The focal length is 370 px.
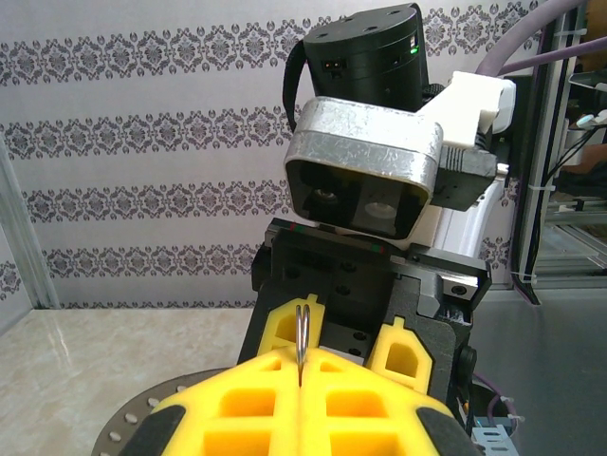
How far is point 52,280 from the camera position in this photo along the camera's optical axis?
0.84 metres

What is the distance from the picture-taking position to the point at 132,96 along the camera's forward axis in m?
0.67

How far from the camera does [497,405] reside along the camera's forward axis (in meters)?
0.48

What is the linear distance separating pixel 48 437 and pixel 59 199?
0.47 meters

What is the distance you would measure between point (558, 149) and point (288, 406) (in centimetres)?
72.8

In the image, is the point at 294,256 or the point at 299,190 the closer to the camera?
the point at 299,190

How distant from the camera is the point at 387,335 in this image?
0.13 meters

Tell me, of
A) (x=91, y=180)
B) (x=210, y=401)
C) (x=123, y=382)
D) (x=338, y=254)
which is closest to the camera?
(x=210, y=401)

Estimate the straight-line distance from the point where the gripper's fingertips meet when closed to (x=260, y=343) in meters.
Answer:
0.04

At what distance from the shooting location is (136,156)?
71.7 cm

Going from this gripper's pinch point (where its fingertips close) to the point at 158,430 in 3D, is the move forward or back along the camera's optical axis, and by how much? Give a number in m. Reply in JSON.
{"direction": "back", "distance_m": 0.036}

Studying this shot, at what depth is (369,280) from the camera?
0.15 m

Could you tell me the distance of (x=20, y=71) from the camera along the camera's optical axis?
2.205 feet

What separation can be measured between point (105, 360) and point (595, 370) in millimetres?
752

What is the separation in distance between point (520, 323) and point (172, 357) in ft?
1.95

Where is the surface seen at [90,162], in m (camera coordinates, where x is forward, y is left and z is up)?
(0.729, 0.407, 0.134)

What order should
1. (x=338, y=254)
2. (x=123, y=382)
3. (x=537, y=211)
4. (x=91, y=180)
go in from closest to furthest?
(x=338, y=254), (x=123, y=382), (x=537, y=211), (x=91, y=180)

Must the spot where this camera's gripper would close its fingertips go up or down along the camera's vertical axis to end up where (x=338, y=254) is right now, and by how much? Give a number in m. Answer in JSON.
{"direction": "up", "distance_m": 0.025}

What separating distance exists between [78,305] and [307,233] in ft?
2.89

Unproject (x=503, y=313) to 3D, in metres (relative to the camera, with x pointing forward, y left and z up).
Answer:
(0.668, -0.372, -0.147)

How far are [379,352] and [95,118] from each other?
29.22 inches

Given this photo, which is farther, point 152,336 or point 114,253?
point 114,253

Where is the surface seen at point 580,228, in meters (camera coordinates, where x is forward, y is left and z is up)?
(0.993, -0.764, 0.007)

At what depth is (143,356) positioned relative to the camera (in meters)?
0.62

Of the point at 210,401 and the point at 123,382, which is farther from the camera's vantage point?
the point at 123,382

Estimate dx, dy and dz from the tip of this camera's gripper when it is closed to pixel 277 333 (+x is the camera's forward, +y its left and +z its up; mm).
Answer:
(43, 8, -3)

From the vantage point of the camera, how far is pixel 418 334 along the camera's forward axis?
13.3cm
